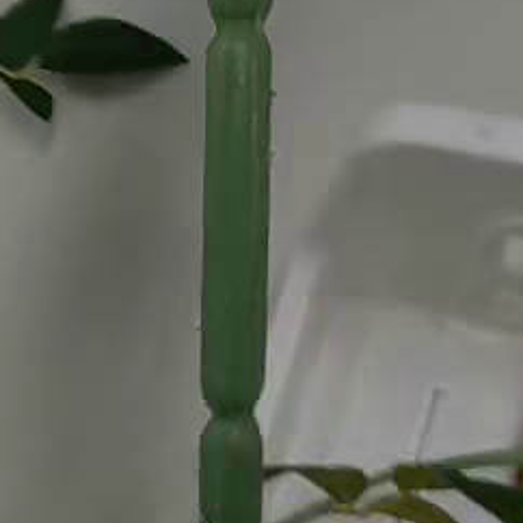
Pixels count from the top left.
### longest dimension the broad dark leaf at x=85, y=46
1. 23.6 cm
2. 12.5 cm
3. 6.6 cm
3. 6.6 cm

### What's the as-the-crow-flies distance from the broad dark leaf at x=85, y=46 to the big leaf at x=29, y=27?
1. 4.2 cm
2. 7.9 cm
1. 4.2 cm

